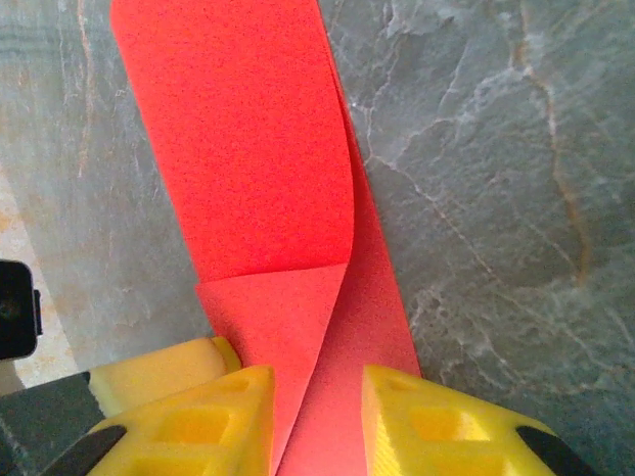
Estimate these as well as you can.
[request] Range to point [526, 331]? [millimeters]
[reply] 70 millimeters from the camera.
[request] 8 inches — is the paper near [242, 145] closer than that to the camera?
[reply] yes
